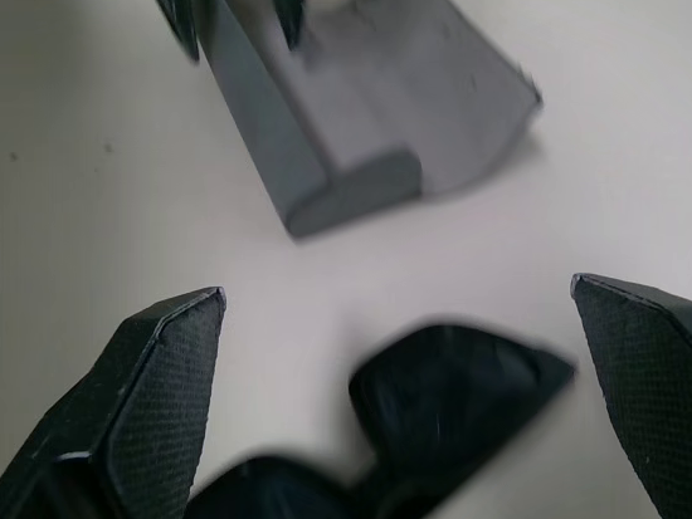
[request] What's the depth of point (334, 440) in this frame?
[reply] 145 millimetres
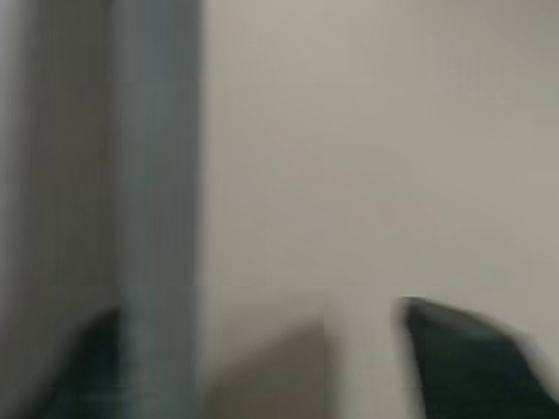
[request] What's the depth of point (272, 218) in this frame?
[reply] 120 millimetres
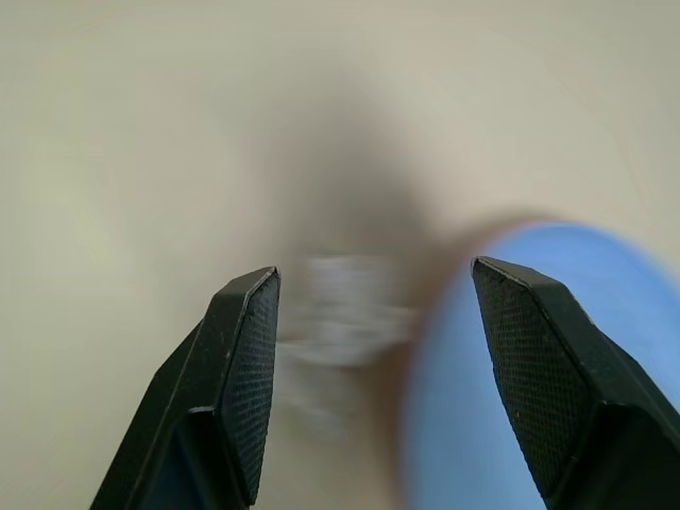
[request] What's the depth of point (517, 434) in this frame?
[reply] 78 millimetres
